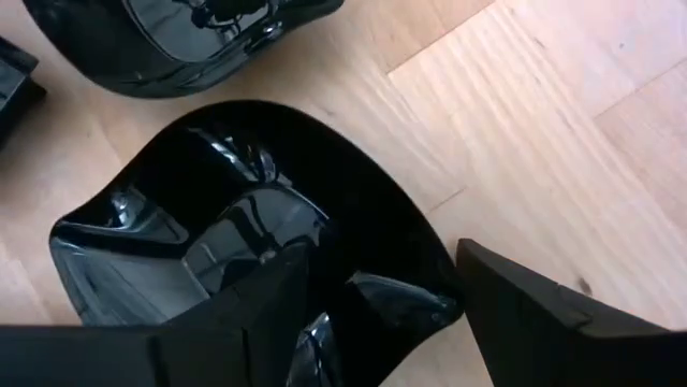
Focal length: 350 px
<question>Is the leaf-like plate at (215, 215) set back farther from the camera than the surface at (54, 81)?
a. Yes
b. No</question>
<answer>b. No</answer>
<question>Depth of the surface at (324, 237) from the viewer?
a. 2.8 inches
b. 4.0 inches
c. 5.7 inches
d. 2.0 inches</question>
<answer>b. 4.0 inches</answer>
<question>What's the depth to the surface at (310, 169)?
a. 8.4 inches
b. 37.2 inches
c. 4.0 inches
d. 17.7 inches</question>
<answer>c. 4.0 inches</answer>
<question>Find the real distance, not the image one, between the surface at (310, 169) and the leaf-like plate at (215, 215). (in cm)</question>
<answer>3.1 centimeters.</answer>
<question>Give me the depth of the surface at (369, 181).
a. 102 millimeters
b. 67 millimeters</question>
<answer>a. 102 millimeters</answer>
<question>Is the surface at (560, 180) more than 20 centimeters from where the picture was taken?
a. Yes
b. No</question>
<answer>b. No</answer>
